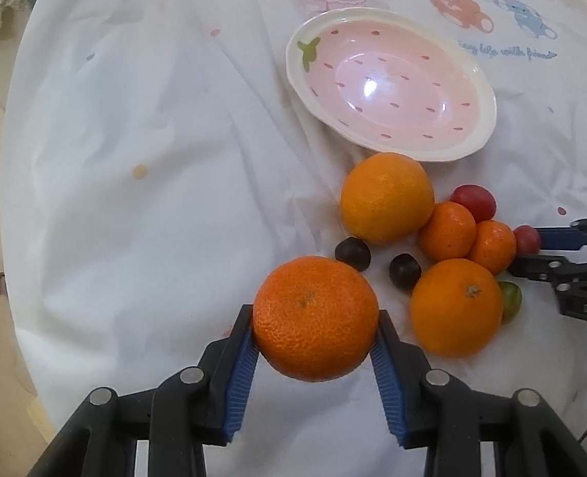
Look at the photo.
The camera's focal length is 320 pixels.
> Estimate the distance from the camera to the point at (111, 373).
151mm
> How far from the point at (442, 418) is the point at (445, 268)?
135mm
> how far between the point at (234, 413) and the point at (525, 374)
220mm
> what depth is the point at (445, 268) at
176mm
